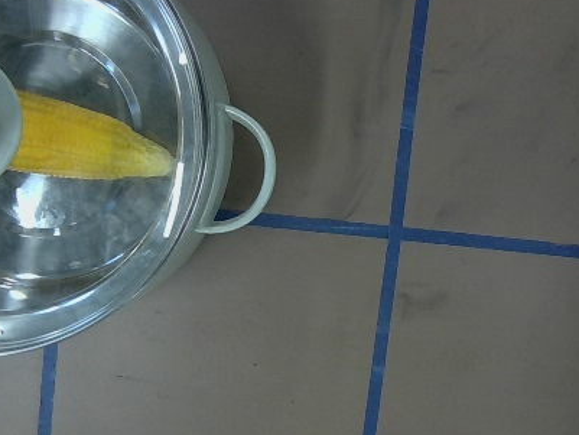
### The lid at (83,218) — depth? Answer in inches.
approx. 17.3 in

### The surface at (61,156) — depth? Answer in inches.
approx. 15.5 in

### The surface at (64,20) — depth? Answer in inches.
approx. 16.5 in

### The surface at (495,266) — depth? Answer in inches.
approx. 19.4 in

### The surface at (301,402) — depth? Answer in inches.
approx. 19.7 in

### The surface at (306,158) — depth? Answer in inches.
approx. 19.1 in

